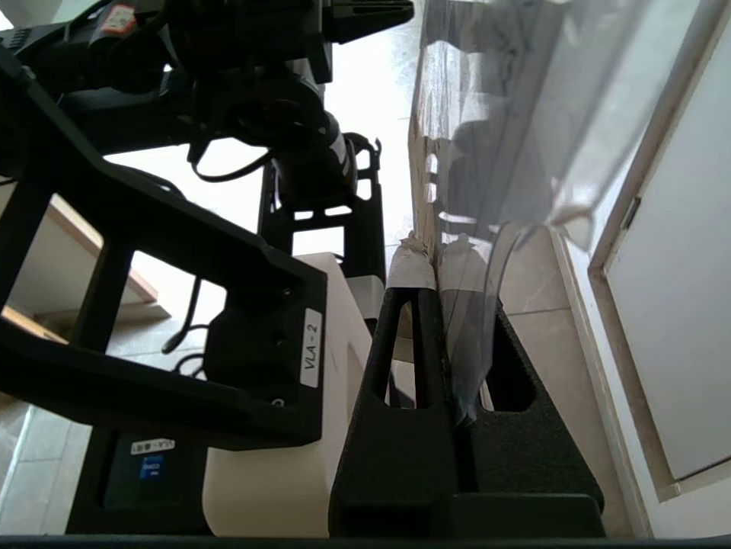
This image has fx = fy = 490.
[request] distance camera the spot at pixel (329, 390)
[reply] about 24.1 cm
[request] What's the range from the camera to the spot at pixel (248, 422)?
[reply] about 20.3 cm
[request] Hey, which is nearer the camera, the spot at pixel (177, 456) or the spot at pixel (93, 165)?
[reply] the spot at pixel (93, 165)
